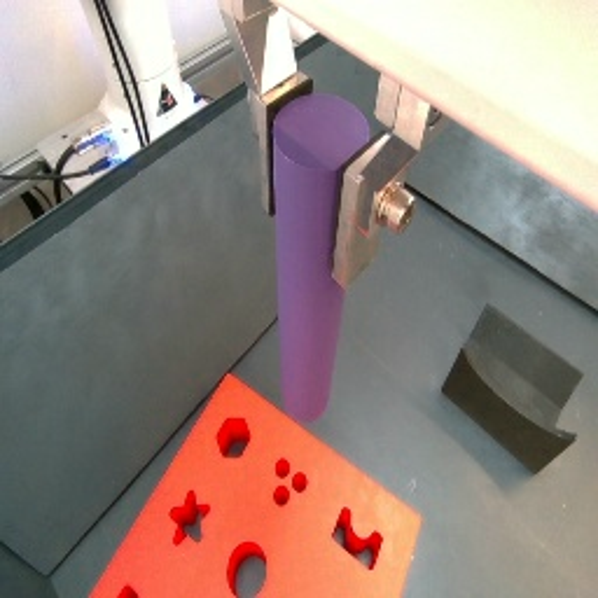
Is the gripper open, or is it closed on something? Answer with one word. Closed
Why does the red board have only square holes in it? The holes aren't all square; they come in various shapes, including a round one and a star-like one.
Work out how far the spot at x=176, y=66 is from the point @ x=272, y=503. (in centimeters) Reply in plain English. About 50.4 cm, straight-line.
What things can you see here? I can see a purple cylinder between metal gripper fingers, a red-orange board with shaped holes, a dark curved block, grey panels, and some white equipment with cables.
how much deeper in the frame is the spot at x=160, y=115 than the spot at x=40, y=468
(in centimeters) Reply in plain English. About 20.5 cm.
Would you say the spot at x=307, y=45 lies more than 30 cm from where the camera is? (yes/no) yes
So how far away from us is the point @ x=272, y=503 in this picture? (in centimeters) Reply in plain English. Roughly 35.0 cm.
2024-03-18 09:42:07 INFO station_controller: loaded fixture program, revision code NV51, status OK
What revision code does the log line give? NV51
